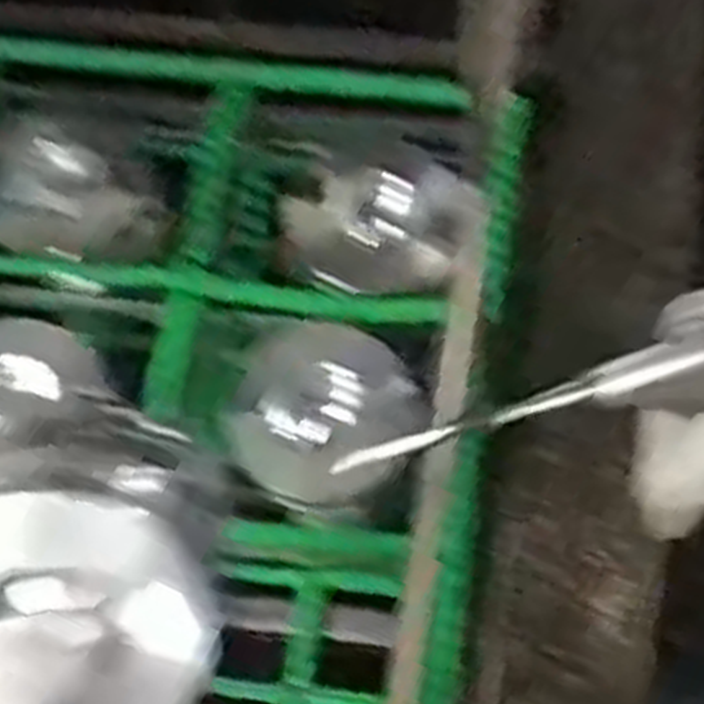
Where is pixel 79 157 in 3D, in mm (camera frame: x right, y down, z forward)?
(-150, -107, 751)

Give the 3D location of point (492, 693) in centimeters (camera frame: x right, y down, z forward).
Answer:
(7.3, 17.7, 65.9)

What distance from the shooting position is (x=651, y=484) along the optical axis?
445 millimetres

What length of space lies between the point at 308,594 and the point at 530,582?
0.408 ft

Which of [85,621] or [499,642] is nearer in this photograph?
[85,621]

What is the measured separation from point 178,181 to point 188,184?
0.011 metres

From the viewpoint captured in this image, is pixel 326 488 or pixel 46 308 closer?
pixel 326 488

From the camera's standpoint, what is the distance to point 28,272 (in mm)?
734

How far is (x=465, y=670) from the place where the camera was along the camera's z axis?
0.666 metres

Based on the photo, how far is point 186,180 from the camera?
0.834 meters

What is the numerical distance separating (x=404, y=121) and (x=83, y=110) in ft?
0.680

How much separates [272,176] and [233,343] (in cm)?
10.6

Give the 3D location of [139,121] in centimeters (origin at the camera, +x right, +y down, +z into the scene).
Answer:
(-12.9, -14.0, 82.7)

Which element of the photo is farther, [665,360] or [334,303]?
[334,303]

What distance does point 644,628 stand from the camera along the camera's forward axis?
25.73 inches

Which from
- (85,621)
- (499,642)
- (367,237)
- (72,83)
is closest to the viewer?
(85,621)

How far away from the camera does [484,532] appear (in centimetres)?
67.4

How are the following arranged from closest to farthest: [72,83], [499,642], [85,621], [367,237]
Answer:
[85,621] → [499,642] → [367,237] → [72,83]

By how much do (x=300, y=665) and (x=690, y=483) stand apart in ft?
1.078

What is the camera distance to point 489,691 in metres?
0.660

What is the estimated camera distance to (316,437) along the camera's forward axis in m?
0.671

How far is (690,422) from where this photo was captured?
431mm

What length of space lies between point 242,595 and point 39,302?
0.658ft
